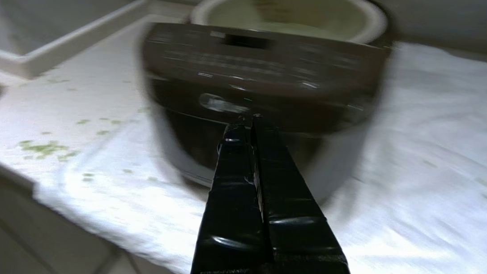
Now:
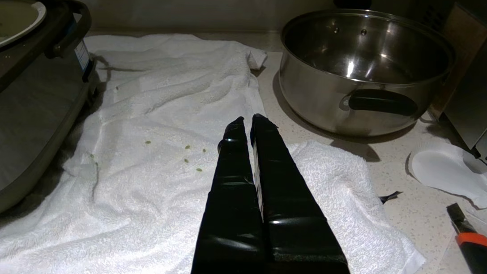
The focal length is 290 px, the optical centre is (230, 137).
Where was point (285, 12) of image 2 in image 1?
out of view
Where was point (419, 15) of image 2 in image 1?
out of view
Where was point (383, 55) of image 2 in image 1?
out of view
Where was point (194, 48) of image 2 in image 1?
[446, 63]
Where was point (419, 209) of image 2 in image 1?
out of view
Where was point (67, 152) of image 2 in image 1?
hidden
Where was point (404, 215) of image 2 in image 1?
out of view
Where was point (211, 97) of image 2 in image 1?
[484, 125]
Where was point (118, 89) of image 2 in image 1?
hidden
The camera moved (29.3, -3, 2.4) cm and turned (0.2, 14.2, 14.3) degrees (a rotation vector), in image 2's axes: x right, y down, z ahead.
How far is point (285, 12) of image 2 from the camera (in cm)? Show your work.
Match in image 1: out of view, so can't triangulate
Depth by eye ≈ 62.7 cm
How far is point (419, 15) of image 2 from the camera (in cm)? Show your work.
Match in image 1: out of view, so can't triangulate
Depth by eye ≈ 54.7 cm
